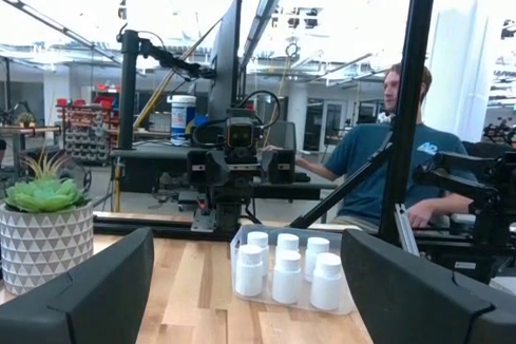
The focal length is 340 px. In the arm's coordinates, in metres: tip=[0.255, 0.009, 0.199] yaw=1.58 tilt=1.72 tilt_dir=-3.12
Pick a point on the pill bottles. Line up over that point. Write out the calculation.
Pill bottles: at (288, 274)
Spot straight below the gripper: below the picture
Error right in the picture ≈ 0.105 m
Error up in the picture ≈ 0.379 m
Picture right, in the arm's axes = (cos(yaw), sin(yaw)) = (cos(1.58), sin(1.58)) = (-0.009, 1.000)
Picture up, in the arm's axes = (-sin(yaw), cos(yaw)) = (-1.000, -0.009)
Move = error right × picture right + error up × picture up = 0.105 × (-0.009, 1.000) + 0.379 × (-1.000, -0.009) = (-0.380, 0.102) m
New position = tip + move = (0.255, 0.009) + (-0.380, 0.102) = (-0.125, 0.111) m
Distance to move = √((-0.380)² + 0.102²) = 0.393 m
Already lined up (within 0.02 m)? 0.393 ≥ 0.02, so no
